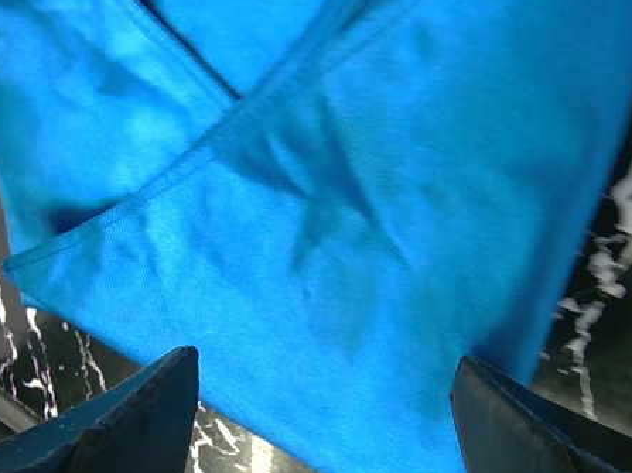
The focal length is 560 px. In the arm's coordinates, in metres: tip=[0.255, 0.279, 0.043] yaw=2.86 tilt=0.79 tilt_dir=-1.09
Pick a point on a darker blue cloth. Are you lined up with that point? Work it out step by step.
Darker blue cloth: at (321, 168)
Going straight down, the gripper lands at: (358, 340)
Gap right in the picture ~ -0.014 m
Gap up in the picture ~ 0.049 m
Picture right, in the arm's axes = (cos(yaw), sin(yaw)) = (cos(2.86), sin(2.86)) = (-0.961, 0.278)
Picture up, in the arm's axes = (-sin(yaw), cos(yaw)) = (-0.278, -0.961)
Move = gap right * picture right + gap up * picture up = -0.014 * (-0.961, 0.278) + 0.049 * (-0.278, -0.961) = (0.000, -0.051) m
New position = tip + move = (0.255, 0.279) + (0.000, -0.051) = (0.255, 0.228) m
Distance to move = sqrt(0.000**2 + (-0.051)**2) = 0.051 m
Lined up (within 0.02 m)? 0.051 >= 0.02, so no
